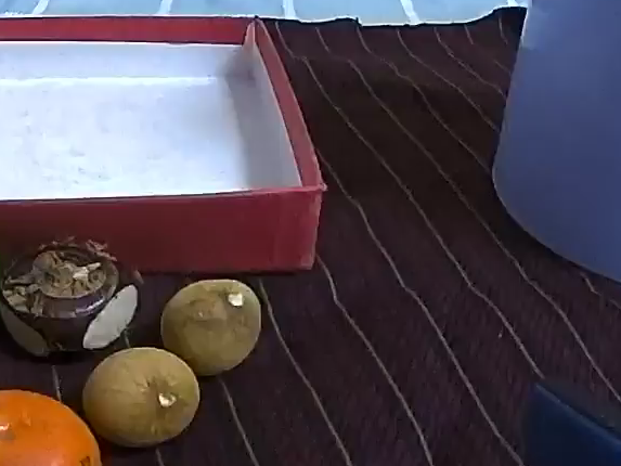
Q: I'm wondering whether the pale brownish fruit at x=143, y=396 is less wide than 70 mm.
1. No 2. Yes
A: 2.
Q: Which of these is closer to the viewer: the shallow red-rimmed tray or the pale brownish fruit at x=143, y=396?
1. the pale brownish fruit 2. the shallow red-rimmed tray
A: 1.
